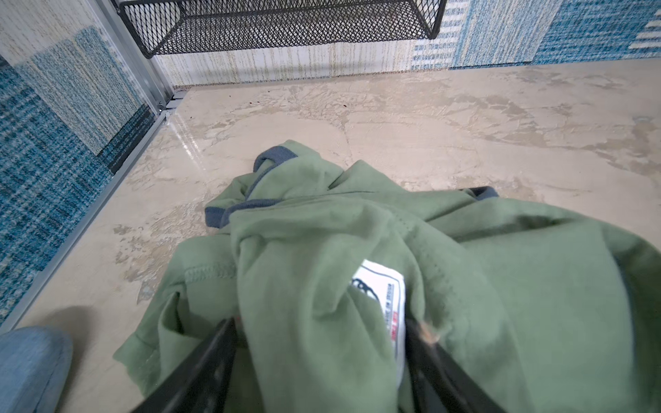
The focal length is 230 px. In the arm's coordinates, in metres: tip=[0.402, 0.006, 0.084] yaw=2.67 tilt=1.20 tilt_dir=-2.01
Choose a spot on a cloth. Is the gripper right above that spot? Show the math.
Cloth: pixel (533, 287)
Going straight down, the gripper lands at: (324, 365)
Error right in the image ≈ 0.102 m
Error up in the image ≈ 0.018 m
Image right, in the arm's axes = (cos(yaw), sin(yaw)) = (cos(2.67), sin(2.67)) = (-0.891, 0.454)
Image up, in the arm's axes = (-sin(yaw), cos(yaw)) = (-0.454, -0.891)
Move = error right × image right + error up × image up = 0.102 × (-0.891, 0.454) + 0.018 × (-0.454, -0.891) = (-0.099, 0.030) m
Goal = tip + move = (0.402, 0.006) + (-0.099, 0.030) = (0.303, 0.036) m
Distance to move = √((-0.099)² + 0.030²) = 0.103 m
Lined up (within 0.02 m)? 0.103 ≥ 0.02, so no
